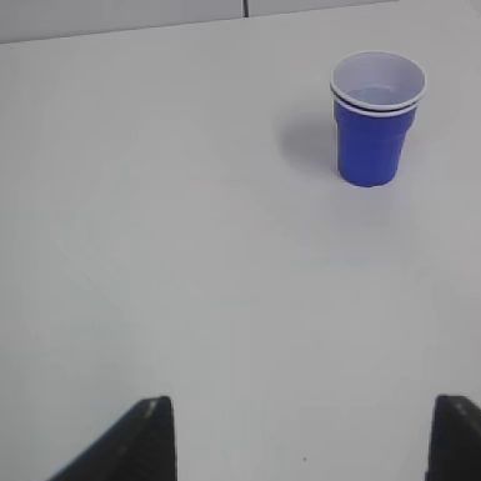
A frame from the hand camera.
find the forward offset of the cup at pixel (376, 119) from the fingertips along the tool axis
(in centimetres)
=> 35.0 centimetres.
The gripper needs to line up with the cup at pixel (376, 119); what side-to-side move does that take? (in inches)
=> 2.2 inches to the right.
